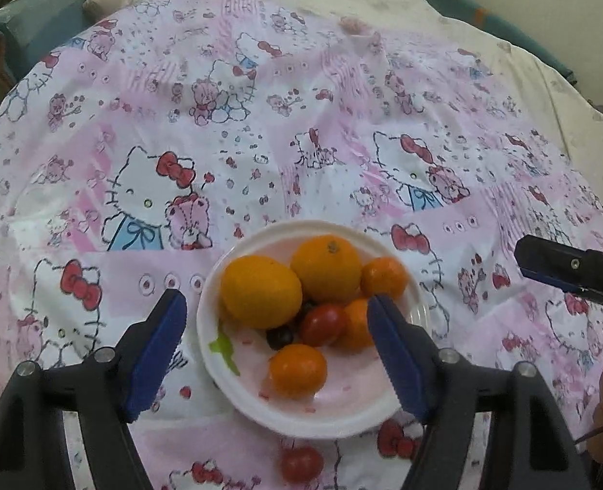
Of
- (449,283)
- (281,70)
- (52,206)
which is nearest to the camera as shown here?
(52,206)

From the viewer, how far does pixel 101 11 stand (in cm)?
40.6

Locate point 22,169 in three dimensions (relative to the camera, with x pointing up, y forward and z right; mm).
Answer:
(78, 221, -320)

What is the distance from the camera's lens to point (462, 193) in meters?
0.348

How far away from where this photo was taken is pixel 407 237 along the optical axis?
31.2 cm

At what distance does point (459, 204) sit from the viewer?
0.345 meters

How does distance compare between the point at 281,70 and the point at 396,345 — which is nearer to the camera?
the point at 396,345

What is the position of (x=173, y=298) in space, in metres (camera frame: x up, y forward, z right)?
(-0.021, 0.105, -0.048)

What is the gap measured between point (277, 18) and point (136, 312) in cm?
64.9

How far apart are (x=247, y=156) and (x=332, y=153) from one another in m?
0.109

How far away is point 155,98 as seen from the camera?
0.315 metres

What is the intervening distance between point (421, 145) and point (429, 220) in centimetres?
13.5

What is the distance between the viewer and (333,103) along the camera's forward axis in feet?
1.266

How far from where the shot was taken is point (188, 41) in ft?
1.275

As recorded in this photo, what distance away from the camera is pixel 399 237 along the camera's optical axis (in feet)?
1.022

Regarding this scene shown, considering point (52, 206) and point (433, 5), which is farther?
point (433, 5)

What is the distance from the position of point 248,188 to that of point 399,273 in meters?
0.170

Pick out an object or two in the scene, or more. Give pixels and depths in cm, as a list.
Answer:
- red tomato [322,324]: 22.3 cm
- cream quilt [388,2]: 81.4 cm
- cloth [322,125]: 36.7 cm
- white bowl [351,415]: 20.0 cm
- dark grape [280,336]: 23.1 cm
